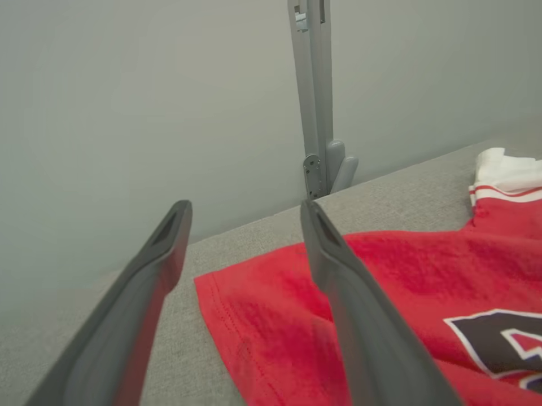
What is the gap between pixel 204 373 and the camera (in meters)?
0.16

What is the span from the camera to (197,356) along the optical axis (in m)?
0.17

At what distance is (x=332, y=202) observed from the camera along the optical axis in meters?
0.27

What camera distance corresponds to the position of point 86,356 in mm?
53

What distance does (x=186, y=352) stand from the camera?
0.17 meters

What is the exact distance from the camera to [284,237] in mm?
245

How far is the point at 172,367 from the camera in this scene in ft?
0.54

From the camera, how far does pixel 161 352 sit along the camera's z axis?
0.564ft

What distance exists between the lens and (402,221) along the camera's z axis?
0.742 ft
